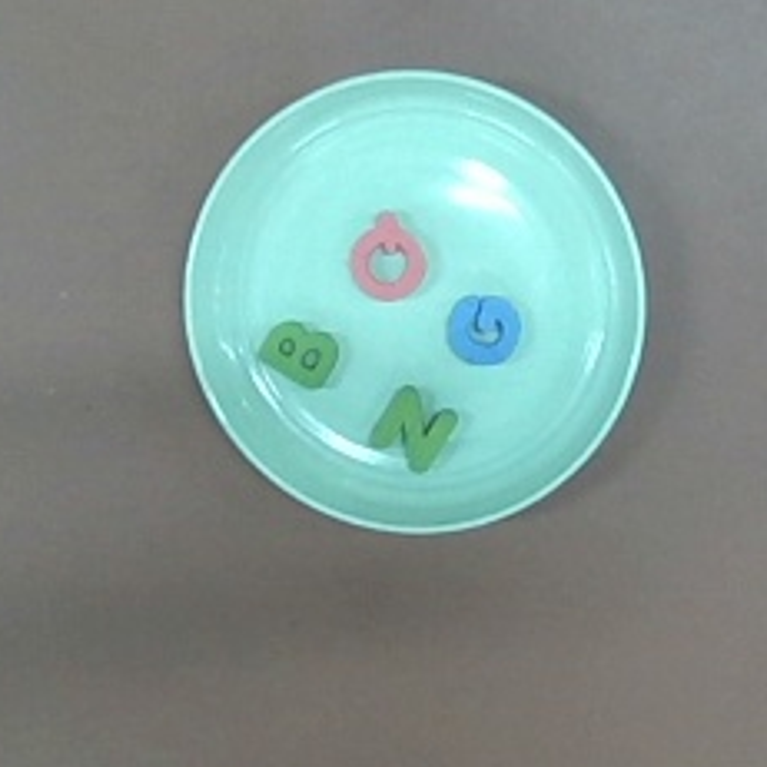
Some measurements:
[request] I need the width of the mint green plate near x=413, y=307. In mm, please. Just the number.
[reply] 199
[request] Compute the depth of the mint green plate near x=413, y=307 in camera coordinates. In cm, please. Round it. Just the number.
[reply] 57
